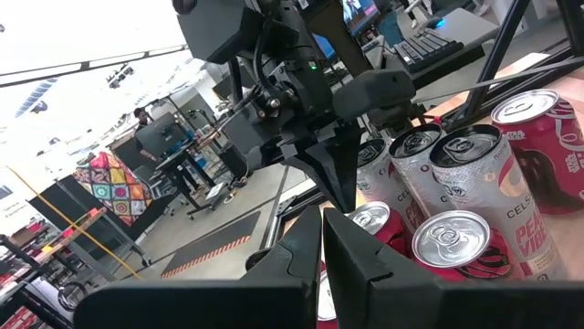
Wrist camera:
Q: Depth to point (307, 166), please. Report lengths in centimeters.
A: Roughly 28.6 centimeters.
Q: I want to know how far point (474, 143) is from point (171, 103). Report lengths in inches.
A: Roughly 212.9 inches.
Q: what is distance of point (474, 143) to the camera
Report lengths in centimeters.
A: Roughly 23.3 centimeters.
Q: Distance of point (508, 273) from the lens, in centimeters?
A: Roughly 19.1 centimeters.
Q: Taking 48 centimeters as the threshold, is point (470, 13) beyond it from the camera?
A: Yes.
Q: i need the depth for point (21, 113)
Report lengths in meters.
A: Roughly 4.151 meters.
